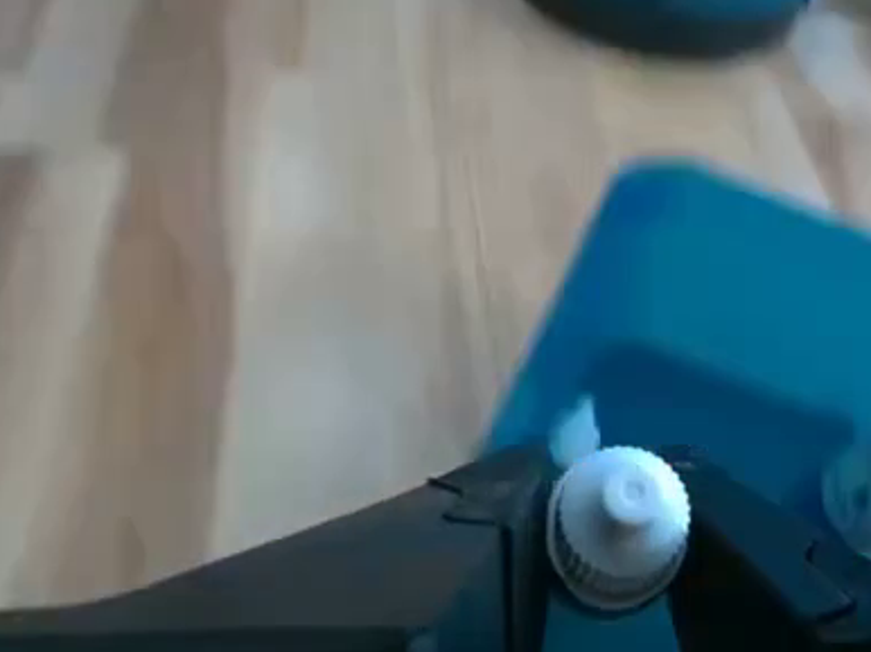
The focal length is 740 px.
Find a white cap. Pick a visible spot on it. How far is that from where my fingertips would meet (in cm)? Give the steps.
Where the fingertips would meet: pixel (614, 474), depth ≈ 10.9 cm
White cap: pixel (621, 499), depth ≈ 8.1 cm
Forward = object depth - fingertip depth = 8.1 - 10.9 = -2.8 cm
Right of the fingertips ≈ -0.2 cm
Down from the fingertips ≈ -0.2 cm
Distance = √(forward² + right² + down²) = √((-2.8)² + (-0.2)² + (-0.2)²) = 2.8 cm
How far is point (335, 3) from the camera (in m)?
0.325
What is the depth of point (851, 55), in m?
0.361
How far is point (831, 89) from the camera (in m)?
0.341
